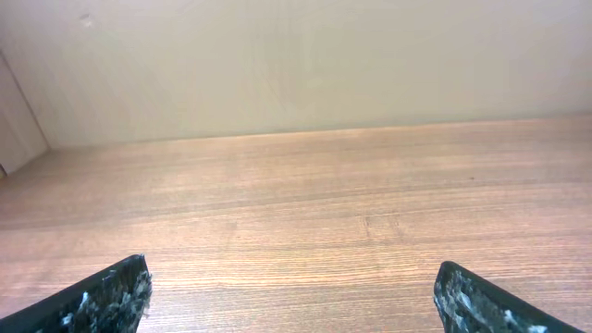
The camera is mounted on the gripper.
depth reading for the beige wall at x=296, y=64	574 millimetres.
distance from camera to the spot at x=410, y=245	331 millimetres.
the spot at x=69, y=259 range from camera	349 millimetres.
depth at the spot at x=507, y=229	341 millimetres.
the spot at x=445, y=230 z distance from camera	348 millimetres.
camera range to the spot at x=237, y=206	418 millimetres.
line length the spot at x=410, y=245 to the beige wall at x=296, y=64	394 millimetres.
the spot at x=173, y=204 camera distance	431 millimetres.
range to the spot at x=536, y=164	456 millimetres.
